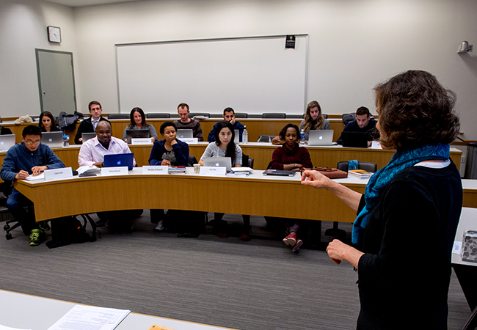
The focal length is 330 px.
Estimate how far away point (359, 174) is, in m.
3.062
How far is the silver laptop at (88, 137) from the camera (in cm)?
459.4
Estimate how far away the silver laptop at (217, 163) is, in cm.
325.6
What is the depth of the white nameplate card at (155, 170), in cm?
330.5
